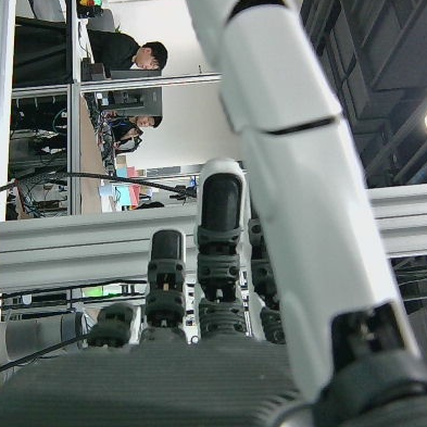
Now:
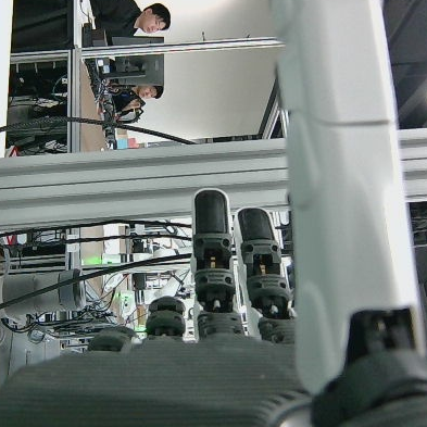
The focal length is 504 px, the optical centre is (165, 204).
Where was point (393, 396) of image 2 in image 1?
on the gripper
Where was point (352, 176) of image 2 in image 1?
moved
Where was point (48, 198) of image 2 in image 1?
[52, 260]
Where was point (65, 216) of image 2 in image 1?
[69, 278]
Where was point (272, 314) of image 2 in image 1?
hidden
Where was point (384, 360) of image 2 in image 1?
on the gripper
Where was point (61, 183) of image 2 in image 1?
[64, 245]
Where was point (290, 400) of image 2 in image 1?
on the gripper
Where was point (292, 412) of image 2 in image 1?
on the gripper
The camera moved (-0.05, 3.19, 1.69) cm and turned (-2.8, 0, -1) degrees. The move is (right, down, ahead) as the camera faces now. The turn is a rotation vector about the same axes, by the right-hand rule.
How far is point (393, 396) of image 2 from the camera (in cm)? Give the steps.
In image 1: it moves with the camera, so can't triangulate
Depth by eye ≈ 6.1 cm
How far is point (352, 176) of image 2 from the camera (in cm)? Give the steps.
In image 1: it moved, so can't triangulate
Depth by eye ≈ 6.8 cm
